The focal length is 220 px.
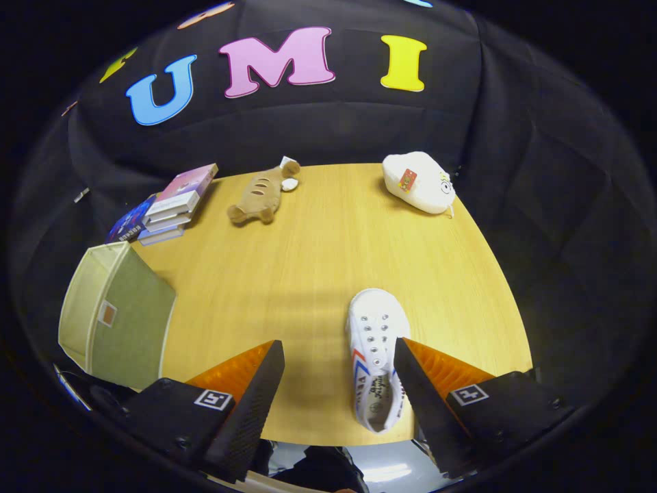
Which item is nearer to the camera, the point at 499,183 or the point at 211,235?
the point at 211,235

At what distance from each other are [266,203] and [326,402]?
47.0 cm

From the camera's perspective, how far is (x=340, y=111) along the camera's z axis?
599mm

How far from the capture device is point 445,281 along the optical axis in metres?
0.351

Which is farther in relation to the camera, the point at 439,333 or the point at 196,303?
the point at 196,303

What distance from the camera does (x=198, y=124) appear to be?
57.4 cm

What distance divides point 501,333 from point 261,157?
0.878m

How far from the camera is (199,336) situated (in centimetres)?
31.8

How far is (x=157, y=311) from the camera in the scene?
1.047ft

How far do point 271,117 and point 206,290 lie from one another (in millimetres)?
618

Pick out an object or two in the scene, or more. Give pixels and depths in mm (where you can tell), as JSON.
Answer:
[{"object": "brown plush toy", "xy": [261, 193], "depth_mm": 513}, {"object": "pale green fabric storage box", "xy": [119, 317]}, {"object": "wooden table", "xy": [306, 274], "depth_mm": 399}, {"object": "white plush pouch", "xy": [419, 181], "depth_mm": 419}, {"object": "white canvas shoe", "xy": [376, 352], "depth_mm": 239}]

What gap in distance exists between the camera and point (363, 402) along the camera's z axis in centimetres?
19.3

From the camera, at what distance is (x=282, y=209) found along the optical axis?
55.2 centimetres

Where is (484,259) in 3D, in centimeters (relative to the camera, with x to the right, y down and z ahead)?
(31.3, 2.6, 37.5)

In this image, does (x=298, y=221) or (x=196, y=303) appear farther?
(x=298, y=221)

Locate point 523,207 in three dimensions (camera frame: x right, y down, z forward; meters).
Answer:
(0.680, -0.168, 0.558)

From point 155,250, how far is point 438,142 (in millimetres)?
1022

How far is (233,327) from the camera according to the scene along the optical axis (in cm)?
32.9
